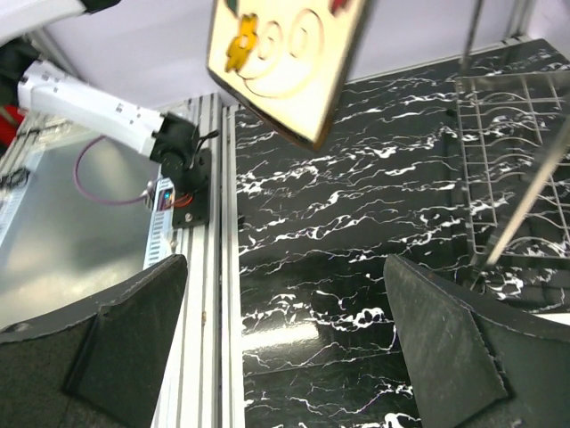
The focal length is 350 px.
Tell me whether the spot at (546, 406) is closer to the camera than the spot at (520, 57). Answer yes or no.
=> yes
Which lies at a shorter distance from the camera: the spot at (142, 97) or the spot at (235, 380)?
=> spot at (235, 380)
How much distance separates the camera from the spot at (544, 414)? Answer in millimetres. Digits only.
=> 61
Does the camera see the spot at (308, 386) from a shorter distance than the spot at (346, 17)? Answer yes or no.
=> no
